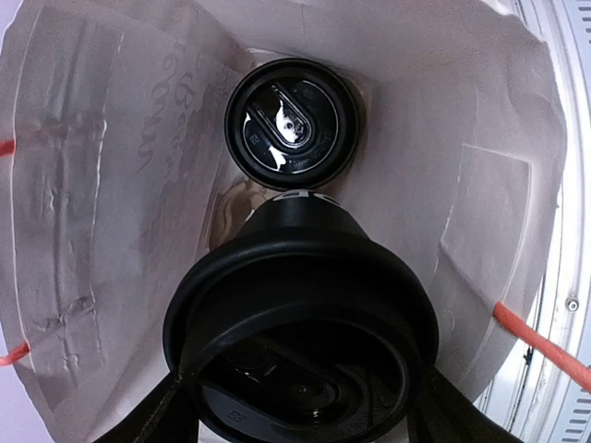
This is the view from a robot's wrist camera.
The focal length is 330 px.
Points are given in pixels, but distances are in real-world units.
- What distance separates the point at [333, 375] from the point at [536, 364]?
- ~238mm
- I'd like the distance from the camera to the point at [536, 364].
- ~201mm
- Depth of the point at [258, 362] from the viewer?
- ~77mm
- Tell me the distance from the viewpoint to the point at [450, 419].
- ~63mm
